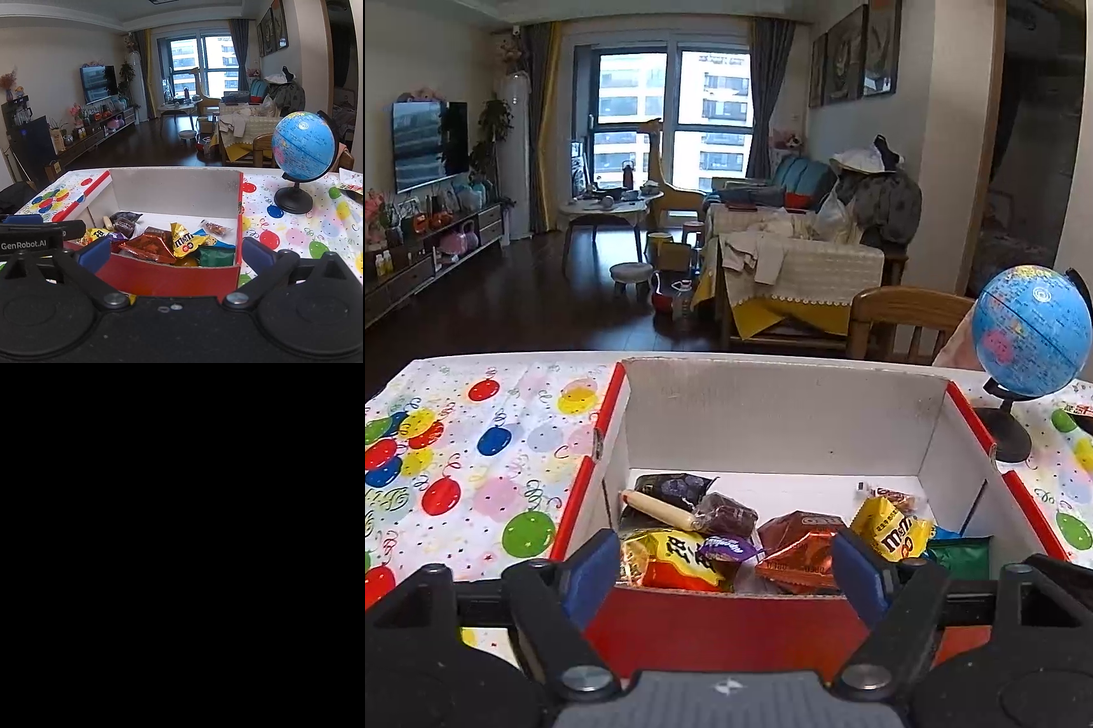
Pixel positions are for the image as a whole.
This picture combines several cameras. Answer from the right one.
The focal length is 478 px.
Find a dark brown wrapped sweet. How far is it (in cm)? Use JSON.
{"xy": [725, 514], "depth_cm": 28.8}
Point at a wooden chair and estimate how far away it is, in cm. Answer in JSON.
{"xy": [904, 317], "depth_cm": 86.3}
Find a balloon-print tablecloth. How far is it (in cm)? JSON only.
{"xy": [433, 470], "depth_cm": 39.0}
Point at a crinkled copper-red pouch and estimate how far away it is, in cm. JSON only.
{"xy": [799, 551], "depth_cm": 27.3}
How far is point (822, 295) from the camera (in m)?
1.952
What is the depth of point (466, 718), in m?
0.045
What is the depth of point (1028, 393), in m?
0.415
